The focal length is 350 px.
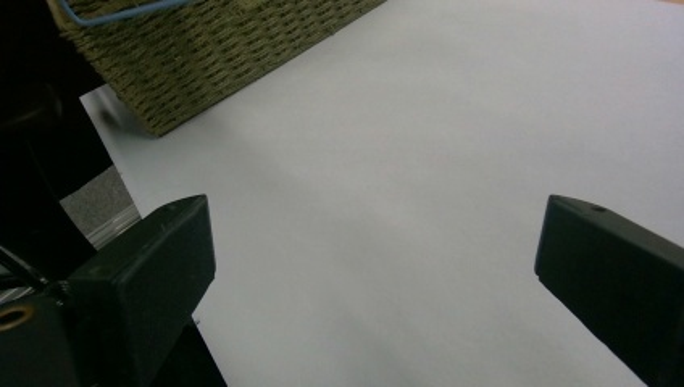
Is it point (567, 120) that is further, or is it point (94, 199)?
point (94, 199)

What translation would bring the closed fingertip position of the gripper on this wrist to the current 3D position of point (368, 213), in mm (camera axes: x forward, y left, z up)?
(148, -11, -9)

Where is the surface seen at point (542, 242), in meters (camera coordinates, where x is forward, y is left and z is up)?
(0.093, -0.054, -0.013)

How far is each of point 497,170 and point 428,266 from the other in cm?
9.4

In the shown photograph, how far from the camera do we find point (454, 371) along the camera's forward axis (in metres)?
0.188

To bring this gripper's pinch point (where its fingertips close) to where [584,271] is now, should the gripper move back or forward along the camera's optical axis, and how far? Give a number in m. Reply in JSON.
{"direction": "back", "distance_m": 0.032}

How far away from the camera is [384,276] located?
22.9cm

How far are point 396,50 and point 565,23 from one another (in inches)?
6.61

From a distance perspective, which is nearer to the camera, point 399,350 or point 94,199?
point 399,350

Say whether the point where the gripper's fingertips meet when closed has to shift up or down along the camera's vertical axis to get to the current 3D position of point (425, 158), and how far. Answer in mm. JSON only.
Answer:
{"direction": "up", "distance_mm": 34}

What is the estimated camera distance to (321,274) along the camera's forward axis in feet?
0.783

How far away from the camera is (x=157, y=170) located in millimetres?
341

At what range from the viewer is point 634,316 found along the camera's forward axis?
69 mm

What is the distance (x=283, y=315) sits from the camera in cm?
22.7

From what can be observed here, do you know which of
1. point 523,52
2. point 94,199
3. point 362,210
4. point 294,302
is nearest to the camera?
point 294,302

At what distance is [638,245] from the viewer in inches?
2.66

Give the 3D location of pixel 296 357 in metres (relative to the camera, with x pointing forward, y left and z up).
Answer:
(0.210, 0.027, -0.099)

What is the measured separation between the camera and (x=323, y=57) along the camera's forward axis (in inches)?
15.74

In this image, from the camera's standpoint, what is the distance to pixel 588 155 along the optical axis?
25.1 cm

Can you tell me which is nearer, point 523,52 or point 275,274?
point 275,274

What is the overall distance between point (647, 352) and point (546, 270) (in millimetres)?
28

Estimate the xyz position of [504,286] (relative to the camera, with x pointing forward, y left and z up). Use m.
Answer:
(0.209, -0.097, -0.056)

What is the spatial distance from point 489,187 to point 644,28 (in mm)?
233

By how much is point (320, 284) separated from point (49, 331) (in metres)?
0.190

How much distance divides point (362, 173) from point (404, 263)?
0.284 ft

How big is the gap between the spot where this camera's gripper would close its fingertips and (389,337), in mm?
123

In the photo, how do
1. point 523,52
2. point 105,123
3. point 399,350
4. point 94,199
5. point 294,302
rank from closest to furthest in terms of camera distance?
point 399,350
point 294,302
point 523,52
point 105,123
point 94,199
